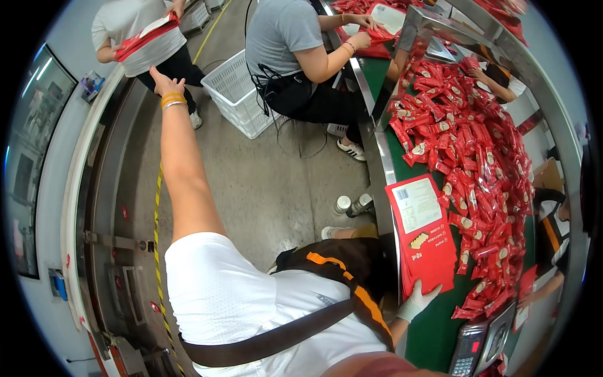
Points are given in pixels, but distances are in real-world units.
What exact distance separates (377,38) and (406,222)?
0.700 metres

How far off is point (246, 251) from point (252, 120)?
86.1 centimetres

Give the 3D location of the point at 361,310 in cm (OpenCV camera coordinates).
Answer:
(9.7, 19.4, 25.1)

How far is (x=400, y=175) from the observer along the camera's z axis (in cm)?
57.2

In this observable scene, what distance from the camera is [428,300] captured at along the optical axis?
390 mm

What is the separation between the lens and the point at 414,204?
20.56 inches

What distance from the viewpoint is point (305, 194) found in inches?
48.35

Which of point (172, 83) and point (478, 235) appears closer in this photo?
point (172, 83)

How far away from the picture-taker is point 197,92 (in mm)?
1559

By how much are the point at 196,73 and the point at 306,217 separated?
129.1 centimetres

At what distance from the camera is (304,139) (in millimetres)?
1347

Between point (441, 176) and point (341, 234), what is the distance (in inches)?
22.58

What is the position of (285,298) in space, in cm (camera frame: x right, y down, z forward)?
(-1.7, 12.2, 18.8)

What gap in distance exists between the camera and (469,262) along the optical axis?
45.4 centimetres

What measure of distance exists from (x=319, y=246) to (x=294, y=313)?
373 mm

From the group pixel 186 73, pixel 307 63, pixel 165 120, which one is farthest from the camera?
pixel 186 73

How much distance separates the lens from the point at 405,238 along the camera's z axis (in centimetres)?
50.3

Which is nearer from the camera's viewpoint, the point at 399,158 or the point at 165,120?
the point at 165,120

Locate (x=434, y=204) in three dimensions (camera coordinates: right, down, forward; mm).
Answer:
(440, 52, 522)

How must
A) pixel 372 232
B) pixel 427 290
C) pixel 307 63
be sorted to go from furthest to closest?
pixel 372 232, pixel 307 63, pixel 427 290

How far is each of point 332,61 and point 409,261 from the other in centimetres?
69.1

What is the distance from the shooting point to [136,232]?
114.6 centimetres
